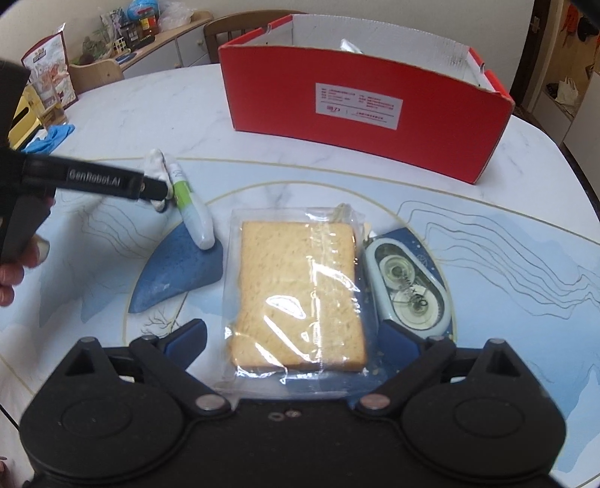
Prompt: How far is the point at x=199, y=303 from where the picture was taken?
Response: 196 mm.

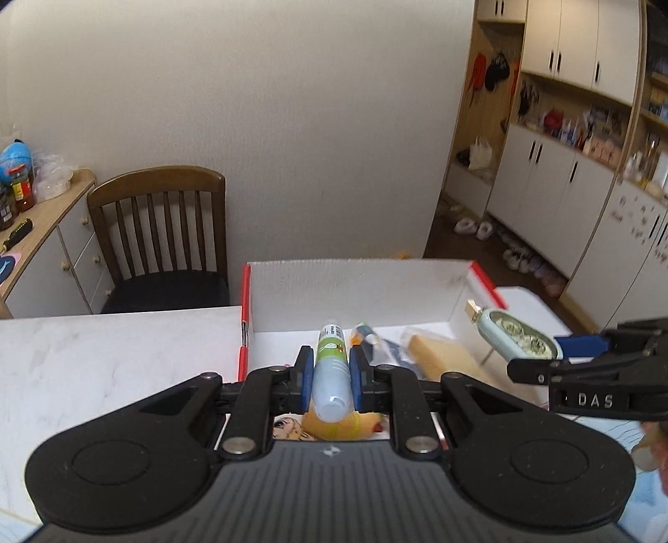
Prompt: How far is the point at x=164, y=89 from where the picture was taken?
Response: 707 mm.

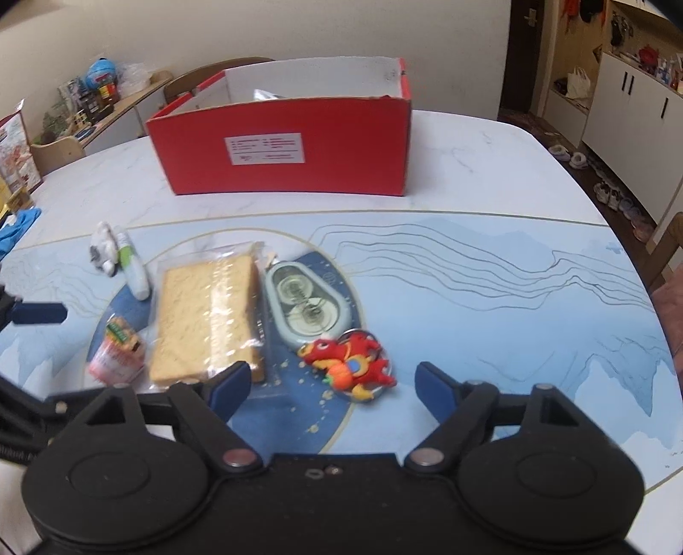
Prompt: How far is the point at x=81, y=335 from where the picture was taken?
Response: 237 mm.

